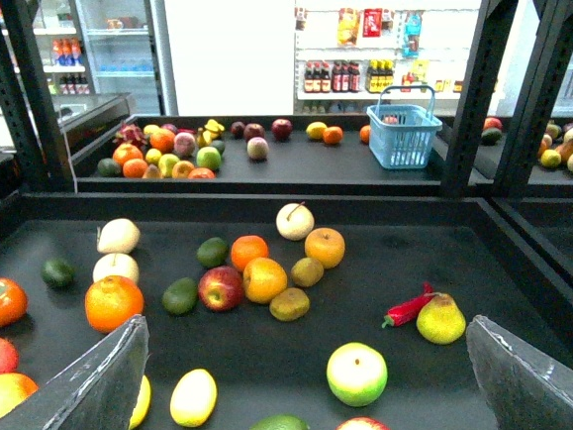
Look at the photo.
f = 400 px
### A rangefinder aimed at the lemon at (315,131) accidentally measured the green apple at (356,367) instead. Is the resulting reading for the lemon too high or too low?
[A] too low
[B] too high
A

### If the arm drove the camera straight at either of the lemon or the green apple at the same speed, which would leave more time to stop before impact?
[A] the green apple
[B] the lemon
B

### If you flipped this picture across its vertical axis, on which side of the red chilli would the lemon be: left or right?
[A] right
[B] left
A

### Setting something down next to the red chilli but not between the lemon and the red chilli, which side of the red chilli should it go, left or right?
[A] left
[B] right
B

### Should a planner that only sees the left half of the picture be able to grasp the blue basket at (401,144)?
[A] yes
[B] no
B

